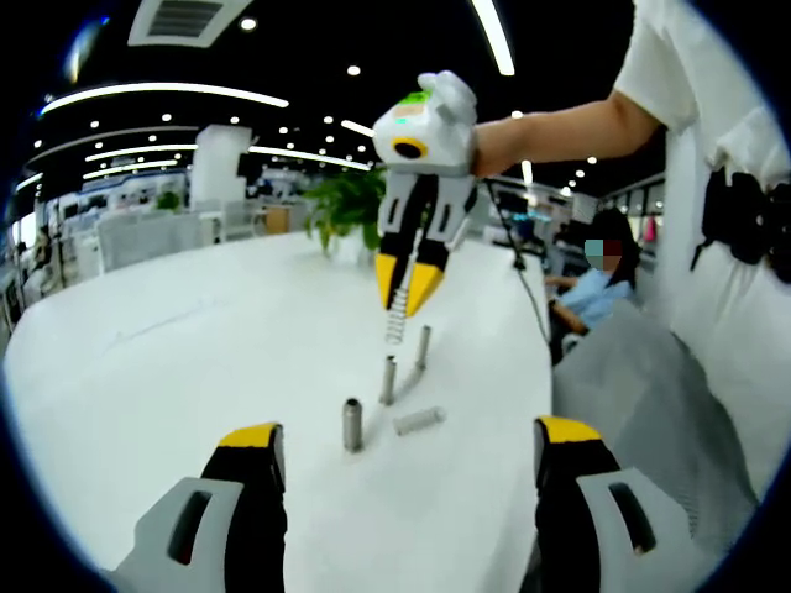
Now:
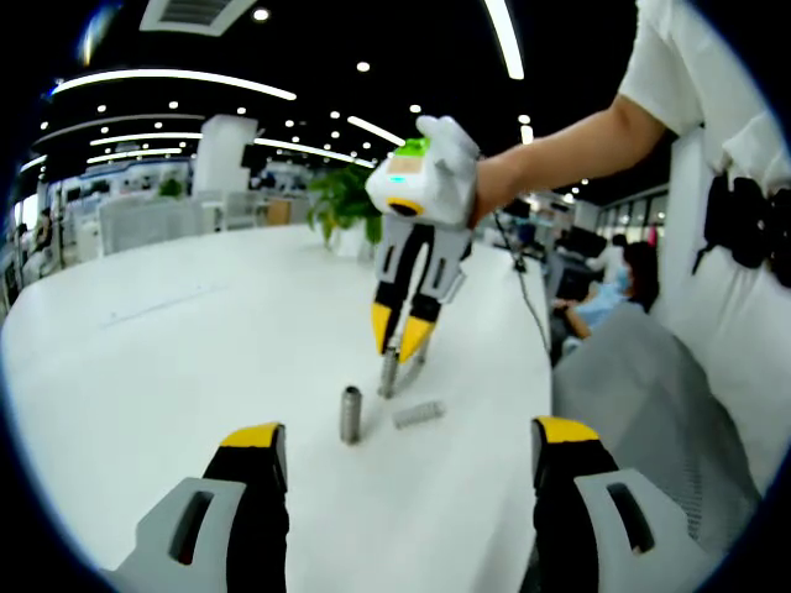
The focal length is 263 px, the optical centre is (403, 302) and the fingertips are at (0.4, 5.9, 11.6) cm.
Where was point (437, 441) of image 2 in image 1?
[439, 447]
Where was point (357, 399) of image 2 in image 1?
[358, 411]
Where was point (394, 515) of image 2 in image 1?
[397, 521]
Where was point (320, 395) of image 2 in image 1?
[322, 407]
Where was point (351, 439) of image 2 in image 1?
[354, 447]
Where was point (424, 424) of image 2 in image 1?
[425, 430]
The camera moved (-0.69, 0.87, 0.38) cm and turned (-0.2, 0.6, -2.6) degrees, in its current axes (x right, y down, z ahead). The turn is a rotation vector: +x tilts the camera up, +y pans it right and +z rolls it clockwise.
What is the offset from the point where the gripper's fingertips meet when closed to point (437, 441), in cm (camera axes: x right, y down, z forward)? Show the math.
In image 1: (439, 447)
Lens distortion: too large to triangulate
Depth by eye ≈ 21.7 cm
Right of the camera ≈ 3.1 cm
Down from the camera ≈ 12.8 cm
Offset = (right, down, depth) − fingertips = (3.1, 12.8, 21.7) − (0.4, 5.9, 11.6) = (2.7, 6.9, 10.1) cm
Between the fingers? no
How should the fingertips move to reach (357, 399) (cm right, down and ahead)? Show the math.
In image 1: (358, 411)
Lens distortion: small
With the camera's turn undone = (358, 411) rotated by (0.2, -0.6, 2.6) degrees = (350, 408)
Disparity in y = 408 − 399 = 9 px, too small to triangulate
Depth by eye ≈ 18.5 cm
Right of the camera ≈ -3.4 cm
Down from the camera ≈ 7.2 cm
Offset = (right, down, depth) − fingertips = (-3.4, 7.2, 18.5) − (0.4, 5.9, 11.6) = (-3.8, 1.3, 6.9) cm
Between the fingers? no
